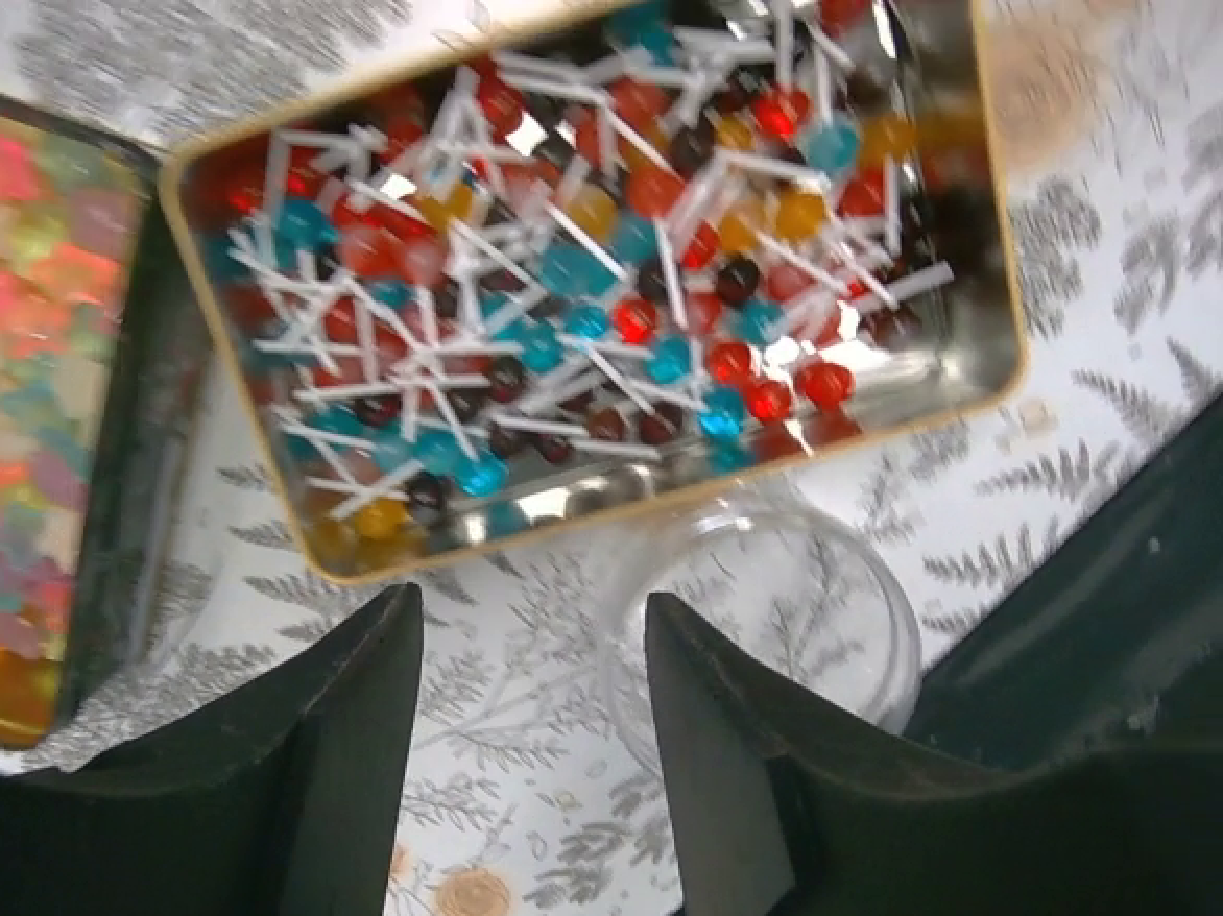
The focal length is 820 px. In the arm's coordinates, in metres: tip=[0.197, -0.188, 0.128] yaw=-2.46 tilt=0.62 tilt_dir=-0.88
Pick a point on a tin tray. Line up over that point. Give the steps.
Tin tray: pixel (942, 366)
Spot straight below the gripper: (538, 480)
Error right in the image ≈ 0.116 m
Error up in the image ≈ 0.036 m
Image right, in the arm's axes = (cos(yaw), sin(yaw)) = (cos(-2.46), sin(-2.46)) = (-0.777, -0.630)
Image up, in the arm's axes = (-sin(yaw), cos(yaw)) = (0.630, -0.777)
Move = error right * image right + error up * image up = 0.116 * (-0.777, -0.630) + 0.036 * (0.630, -0.777) = (-0.067, -0.101) m
New position = tip + move = (0.197, -0.188) + (-0.067, -0.101) = (0.130, -0.289) m
Length of the move = sqrt((-0.067)^2 + (-0.101)^2) = 0.121 m
Lined up to begin with (within 0.02 m)? 0.121 >= 0.02, so no
